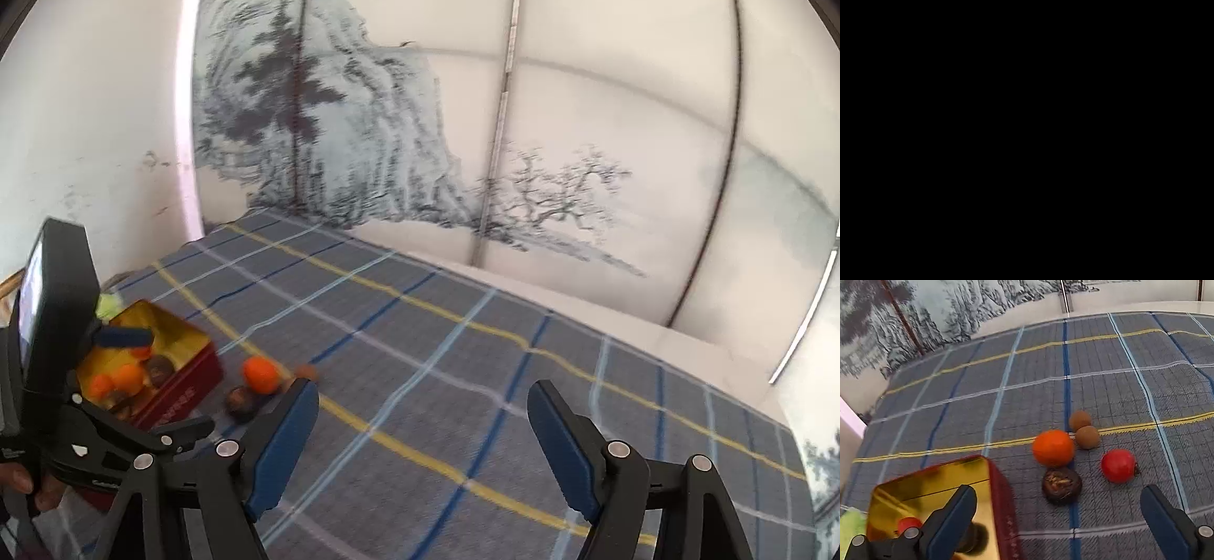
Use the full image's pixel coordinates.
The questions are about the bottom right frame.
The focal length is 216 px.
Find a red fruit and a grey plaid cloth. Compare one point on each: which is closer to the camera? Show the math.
Red fruit: at (1117, 465), depth ≈ 18.4 cm
Grey plaid cloth: at (1199, 435), depth ≈ 20.9 cm
Depths: 18.4 < 20.9
Closer: red fruit
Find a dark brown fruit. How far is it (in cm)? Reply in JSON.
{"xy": [1061, 485], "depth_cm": 18.5}
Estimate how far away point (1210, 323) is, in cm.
37.2
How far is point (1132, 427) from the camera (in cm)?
23.6
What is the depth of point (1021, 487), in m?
0.215
